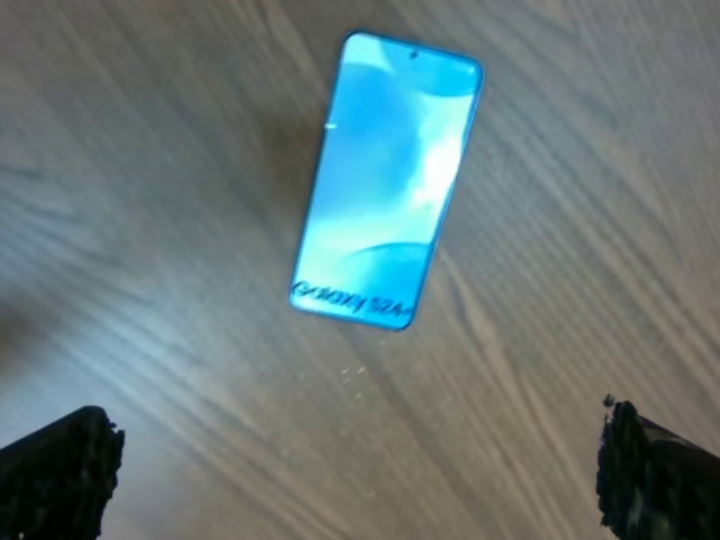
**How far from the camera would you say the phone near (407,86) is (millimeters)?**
The camera is 269 millimeters from the phone near (407,86).

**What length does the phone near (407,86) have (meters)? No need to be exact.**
It's 0.16 meters long.

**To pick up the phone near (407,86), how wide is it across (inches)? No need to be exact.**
It measures about 3 inches.

